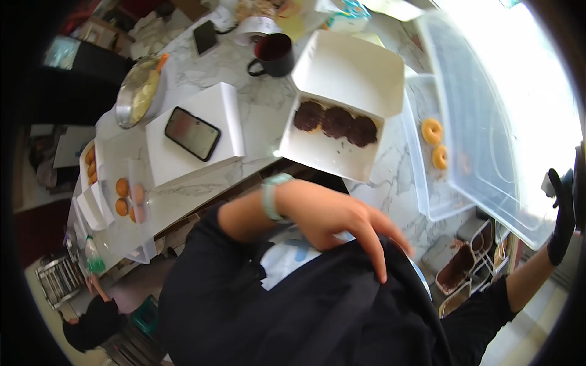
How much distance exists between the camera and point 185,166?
1.246ft

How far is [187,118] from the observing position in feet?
1.18

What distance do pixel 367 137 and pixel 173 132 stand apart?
17.86 inches

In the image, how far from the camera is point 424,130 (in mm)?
379

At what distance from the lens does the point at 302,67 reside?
1.035 ft

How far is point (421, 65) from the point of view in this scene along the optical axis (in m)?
0.37

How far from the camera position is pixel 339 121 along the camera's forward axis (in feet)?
1.25

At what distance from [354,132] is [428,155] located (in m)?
0.22

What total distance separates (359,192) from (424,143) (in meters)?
0.22

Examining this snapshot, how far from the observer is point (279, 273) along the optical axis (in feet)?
0.60

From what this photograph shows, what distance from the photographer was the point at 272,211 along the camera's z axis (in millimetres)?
215

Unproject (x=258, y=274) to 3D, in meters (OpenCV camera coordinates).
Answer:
(-0.047, 0.097, 0.193)

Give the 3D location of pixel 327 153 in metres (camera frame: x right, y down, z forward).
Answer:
(0.058, -0.075, 0.398)

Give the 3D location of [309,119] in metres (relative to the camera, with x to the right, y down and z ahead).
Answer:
(0.019, -0.146, 0.379)

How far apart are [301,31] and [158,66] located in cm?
40.6

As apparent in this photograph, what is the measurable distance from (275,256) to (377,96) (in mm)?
357

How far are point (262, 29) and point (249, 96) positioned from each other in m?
0.19

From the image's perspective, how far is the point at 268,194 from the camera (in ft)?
0.71
